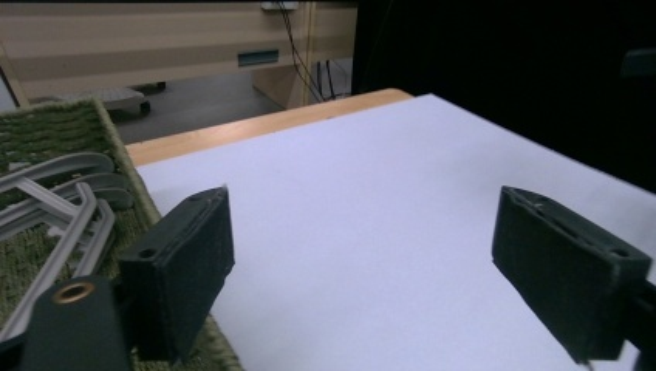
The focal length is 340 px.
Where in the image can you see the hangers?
(54,209)

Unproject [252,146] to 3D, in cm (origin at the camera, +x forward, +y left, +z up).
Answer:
(48.3, 10.6, 5.6)

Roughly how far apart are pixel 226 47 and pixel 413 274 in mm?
1405

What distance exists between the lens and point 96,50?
3.814 feet

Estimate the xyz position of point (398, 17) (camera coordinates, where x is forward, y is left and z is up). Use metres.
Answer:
(1.288, -0.277, 0.646)

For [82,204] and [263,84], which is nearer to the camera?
[82,204]

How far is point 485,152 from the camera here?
1.795ft

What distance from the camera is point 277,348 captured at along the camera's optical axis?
25.3 centimetres

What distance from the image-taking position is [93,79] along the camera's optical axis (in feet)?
3.949

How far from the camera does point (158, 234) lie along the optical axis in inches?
2.81

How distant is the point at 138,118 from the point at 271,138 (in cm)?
145.8

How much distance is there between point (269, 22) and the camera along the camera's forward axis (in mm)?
1494

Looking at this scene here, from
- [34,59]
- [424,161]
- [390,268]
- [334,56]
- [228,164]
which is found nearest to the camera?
[390,268]

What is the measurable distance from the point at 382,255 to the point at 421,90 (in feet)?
3.593

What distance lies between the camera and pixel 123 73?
1.252 m

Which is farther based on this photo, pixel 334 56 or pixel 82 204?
pixel 334 56

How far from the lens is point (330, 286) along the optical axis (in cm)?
30.4

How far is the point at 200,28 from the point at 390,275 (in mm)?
1366

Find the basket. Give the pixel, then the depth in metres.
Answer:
(47, 132), 0.291 metres
